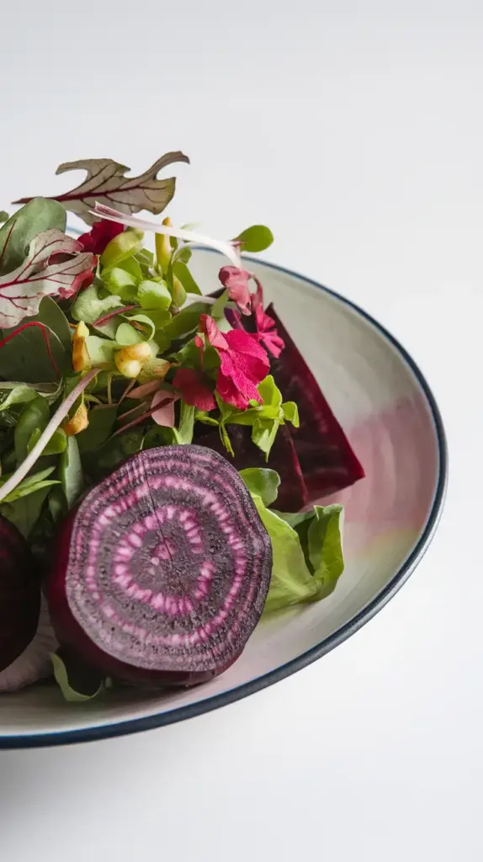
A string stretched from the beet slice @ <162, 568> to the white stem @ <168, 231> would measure 9.4 cm.
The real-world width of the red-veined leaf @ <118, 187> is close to 1.5 cm.
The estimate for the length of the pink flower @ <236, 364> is 2.7 cm.
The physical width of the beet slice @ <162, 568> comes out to 6.1 cm.
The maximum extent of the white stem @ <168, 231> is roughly 4.2 cm.
